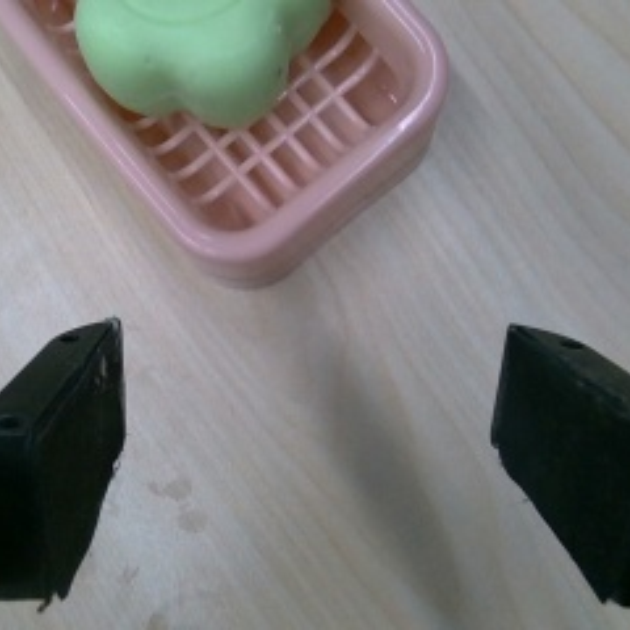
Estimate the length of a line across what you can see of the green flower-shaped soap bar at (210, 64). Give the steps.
Physical size ≈ 4.8 cm
Edges: (87, 64), (287, 64)
Apparent size = 287 - 87 = 200 px
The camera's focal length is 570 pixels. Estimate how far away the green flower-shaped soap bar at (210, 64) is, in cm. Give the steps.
Depth = focal length × physical size / apparent size = 570 × 4.8 / 200 = 13.7 cm
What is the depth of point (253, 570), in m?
0.165
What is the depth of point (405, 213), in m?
0.170
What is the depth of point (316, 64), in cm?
16.1
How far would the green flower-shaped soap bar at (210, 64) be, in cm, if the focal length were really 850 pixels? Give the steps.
Depth = focal length × physical size / apparent size = 850 × 4.8 / 200 = 20.4 cm
